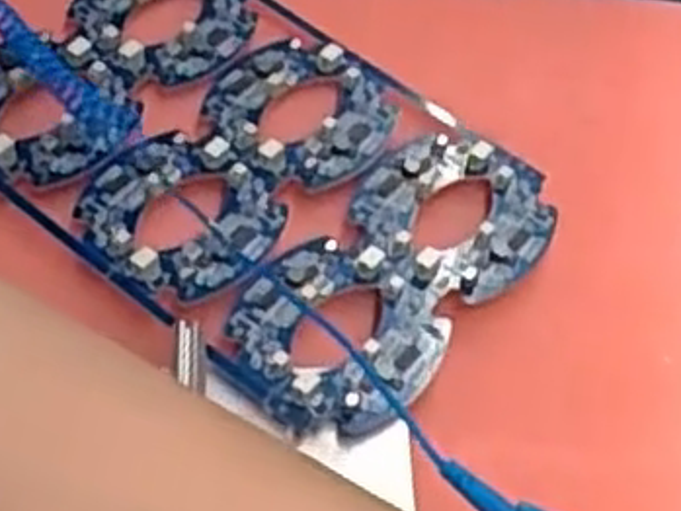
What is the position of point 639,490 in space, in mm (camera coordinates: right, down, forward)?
(94, 74, 424)

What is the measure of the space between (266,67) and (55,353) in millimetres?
251

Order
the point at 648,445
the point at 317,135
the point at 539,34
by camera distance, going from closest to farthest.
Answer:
1. the point at 648,445
2. the point at 317,135
3. the point at 539,34

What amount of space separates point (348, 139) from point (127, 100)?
8.3 centimetres

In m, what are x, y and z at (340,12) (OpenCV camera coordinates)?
(0.000, -0.098, 0.522)

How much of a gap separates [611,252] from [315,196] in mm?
107

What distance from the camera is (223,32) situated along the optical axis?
19.85 inches

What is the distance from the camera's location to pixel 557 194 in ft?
1.56

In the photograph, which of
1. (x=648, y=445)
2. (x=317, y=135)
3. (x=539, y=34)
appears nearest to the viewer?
(x=648, y=445)

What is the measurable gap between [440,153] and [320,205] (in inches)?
1.93

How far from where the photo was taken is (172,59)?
489mm

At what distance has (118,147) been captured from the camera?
0.46 m

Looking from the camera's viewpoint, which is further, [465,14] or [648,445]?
[465,14]

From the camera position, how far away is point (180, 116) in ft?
1.56

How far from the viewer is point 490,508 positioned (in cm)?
28.6

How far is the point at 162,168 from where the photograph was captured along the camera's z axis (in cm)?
46.0

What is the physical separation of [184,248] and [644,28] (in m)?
0.22

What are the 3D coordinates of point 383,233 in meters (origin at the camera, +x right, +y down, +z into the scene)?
(0.015, -0.008, 0.453)

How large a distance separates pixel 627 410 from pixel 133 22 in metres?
0.23

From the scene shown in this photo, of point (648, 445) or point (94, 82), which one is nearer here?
point (648, 445)

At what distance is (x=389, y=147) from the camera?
1.563ft

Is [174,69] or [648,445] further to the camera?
[174,69]

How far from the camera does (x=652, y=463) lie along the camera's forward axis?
0.43 metres
